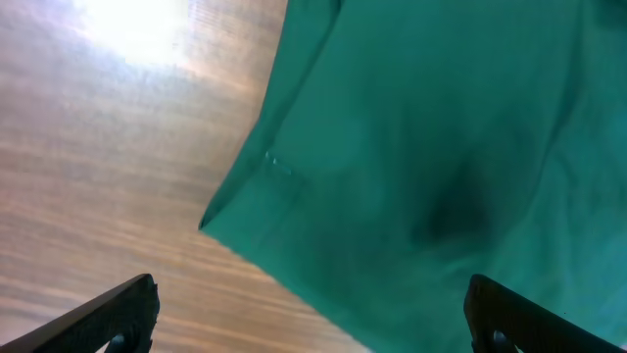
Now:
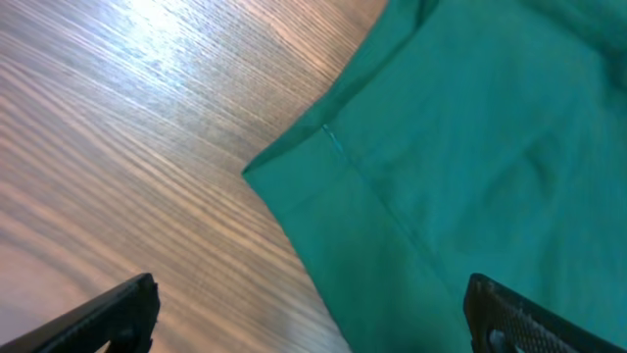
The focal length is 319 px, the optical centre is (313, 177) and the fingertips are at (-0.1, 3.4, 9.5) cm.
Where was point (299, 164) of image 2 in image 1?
[253, 197]
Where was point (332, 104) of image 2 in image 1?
[269, 126]
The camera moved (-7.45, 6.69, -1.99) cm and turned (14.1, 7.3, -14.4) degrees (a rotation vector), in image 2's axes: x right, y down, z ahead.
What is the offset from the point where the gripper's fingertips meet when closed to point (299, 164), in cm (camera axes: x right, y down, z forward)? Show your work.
In image 1: (253, 197)
Lens distortion: small
With the camera's turn undone = (253, 197) rotated by (-14.1, -7.3, 14.4) degrees = (193, 258)
Disparity in x = 193 − 299 = -106 px
Pixels from centre = 193 − 313 = -120 px
Depth = (focal length × move right − pixels from centre × move ahead) ÷ disparity = (319 × (-7.45) − (-120) × (-1.99)) ÷ (-106) = (-2376.55 − 238.8) ÷ (-106) = -2615.35 ÷ (-106) = 24.7 cm
Right of the camera = (x − centre x) × depth ÷ focal length = (299 − 313) × 24.7 ÷ 319 = -1.1 cm
Down from the camera = (y − centre y) × depth ÷ focal length = (164 − 177) × 24.7 ÷ 319 = -1.0 cm
From the fingertips = (right, down, depth) − fingertips = (-1.1, -1.0, 24.7) − (-0.1, 3.4, 9.5) = (-1.0, -4.4, 15.2) cm
Between the fingers? no
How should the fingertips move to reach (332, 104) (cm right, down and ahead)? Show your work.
In image 1: (269, 126)
Lens distortion: small
With the camera's turn undone = (269, 126) rotated by (-14.1, -7.3, 14.4) degrees = (232, 189)
Disparity in x = 232 − 332 = -100 px
Pixels from centre = 232 − 313 = -81 px
Depth = (focal length × move right − pixels from centre × move ahead) ÷ disparity = (319 × (-7.45) − (-81) × (-1.99)) ÷ (-100) = (-2376.55 − 161.19) ÷ (-100) = -2537.74 ÷ (-100) = 25.4 cm
Right of the camera = (x − centre x) × depth ÷ focal length = (332 − 313) × 25.4 ÷ 319 = 1.5 cm
Down from the camera = (y − centre y) × depth ÷ focal length = (104 − 177) × 25.4 ÷ 319 = -5.8 cm
From the fingertips = (right, down, depth) − fingertips = (1.5, -5.8, 25.4) − (-0.1, 3.4, 9.5) = (1.6, -9.2, 15.9) cm
Between the fingers? no
